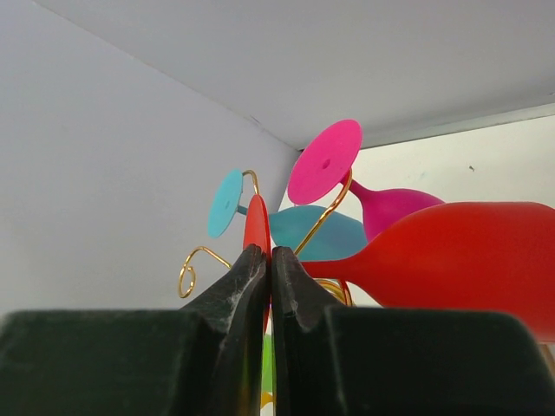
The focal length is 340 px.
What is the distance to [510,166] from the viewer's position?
0.474 meters

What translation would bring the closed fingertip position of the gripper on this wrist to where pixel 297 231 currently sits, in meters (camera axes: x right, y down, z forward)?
(0.026, 0.009, 0.212)

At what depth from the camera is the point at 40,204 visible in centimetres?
69.2

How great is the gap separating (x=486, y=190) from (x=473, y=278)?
0.423 metres

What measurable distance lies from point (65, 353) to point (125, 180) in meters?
0.816

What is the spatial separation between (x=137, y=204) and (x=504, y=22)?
2.432 ft

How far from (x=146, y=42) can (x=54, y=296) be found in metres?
0.568

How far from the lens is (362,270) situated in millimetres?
151

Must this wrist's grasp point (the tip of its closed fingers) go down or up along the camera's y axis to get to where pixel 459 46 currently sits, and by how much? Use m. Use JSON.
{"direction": "up", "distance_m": 0.232}

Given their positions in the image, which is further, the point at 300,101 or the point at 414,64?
the point at 300,101

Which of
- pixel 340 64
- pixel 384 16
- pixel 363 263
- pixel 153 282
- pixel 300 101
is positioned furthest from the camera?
pixel 153 282

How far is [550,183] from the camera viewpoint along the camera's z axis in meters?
0.425

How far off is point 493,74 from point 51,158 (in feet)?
2.658

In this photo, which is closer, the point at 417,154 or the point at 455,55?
the point at 455,55

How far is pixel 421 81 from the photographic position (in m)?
0.544

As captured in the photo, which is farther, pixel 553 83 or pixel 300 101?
pixel 300 101

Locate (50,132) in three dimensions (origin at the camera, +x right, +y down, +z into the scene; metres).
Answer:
(-0.464, -0.151, 0.695)

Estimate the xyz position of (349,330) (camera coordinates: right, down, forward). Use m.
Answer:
(0.007, 0.012, 0.032)

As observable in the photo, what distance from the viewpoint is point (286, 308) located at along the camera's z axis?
0.253 ft

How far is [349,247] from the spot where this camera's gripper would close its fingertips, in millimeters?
244

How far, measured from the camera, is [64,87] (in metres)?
0.705

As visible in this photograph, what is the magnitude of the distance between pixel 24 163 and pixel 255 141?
0.532 meters

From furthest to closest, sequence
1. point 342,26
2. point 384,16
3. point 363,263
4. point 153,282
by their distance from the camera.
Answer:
point 153,282, point 342,26, point 384,16, point 363,263

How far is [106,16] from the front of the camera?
655 millimetres

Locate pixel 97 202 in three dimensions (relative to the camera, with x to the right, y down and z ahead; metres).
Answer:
(-0.393, -0.007, 0.747)

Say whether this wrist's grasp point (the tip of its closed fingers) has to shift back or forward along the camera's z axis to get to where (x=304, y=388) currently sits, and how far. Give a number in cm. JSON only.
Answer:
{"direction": "back", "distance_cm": 9.5}

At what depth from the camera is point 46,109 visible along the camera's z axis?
0.690 meters
